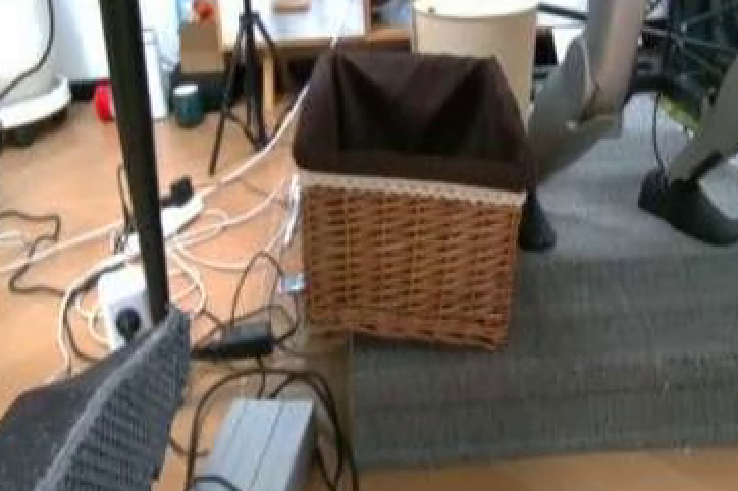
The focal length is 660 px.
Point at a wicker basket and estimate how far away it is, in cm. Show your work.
Pixel: (412, 259)
Opposite edges: (306, 248), (513, 271)
Apparent size = sqrt((513 - 306)^2 + (271 - 248)^2) = 208 px
Physical size: about 28.8 cm
Depth = focal length * physical size / apparent size = 660 * 28.8 / 208 = 91.4 cm
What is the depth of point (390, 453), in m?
0.958
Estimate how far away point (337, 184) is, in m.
0.863
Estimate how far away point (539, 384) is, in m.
0.927
